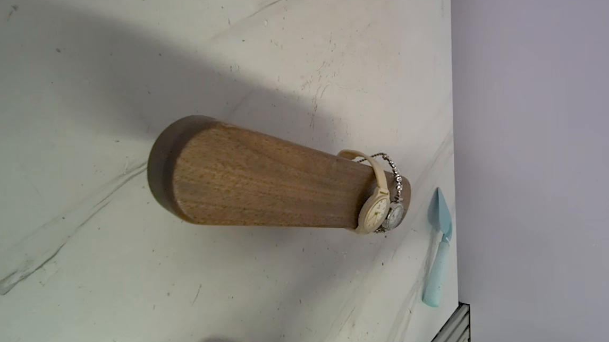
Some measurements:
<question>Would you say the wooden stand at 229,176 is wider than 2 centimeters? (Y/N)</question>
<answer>Y.</answer>
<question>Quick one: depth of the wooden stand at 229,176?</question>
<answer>7.0 inches.</answer>
